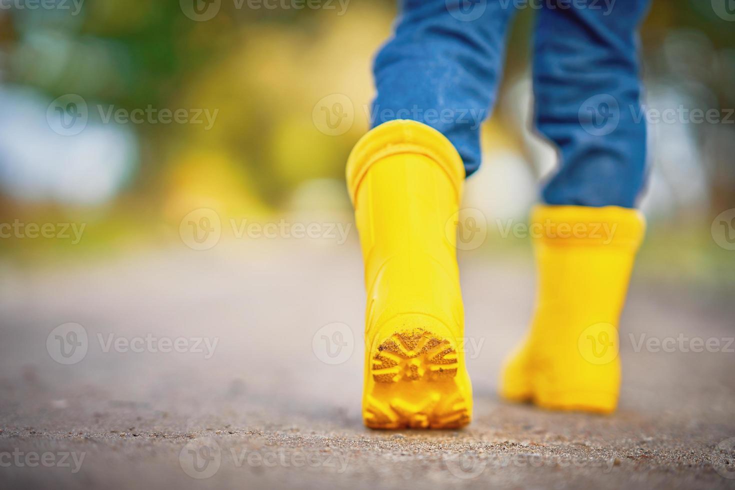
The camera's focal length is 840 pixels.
> What's the depth to the boot sole at 416,382 in inches? Format: JSON
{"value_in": 22.8}
> What's the depth to the yellow rubber boot at 411,277 in inches? Format: JSON
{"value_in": 23.1}
> What's the depth to the surface at 573,94 in inches? Format: JSON
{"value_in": 29.8}
> What's the depth to the surface at 569,155 in inches? Format: JSON
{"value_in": 29.2}
> What's the depth to the surface at 456,54 in inches? Format: JSON
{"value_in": 25.4}
> What's the depth to the surface at 408,356 in inches? Format: JSON
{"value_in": 22.2}
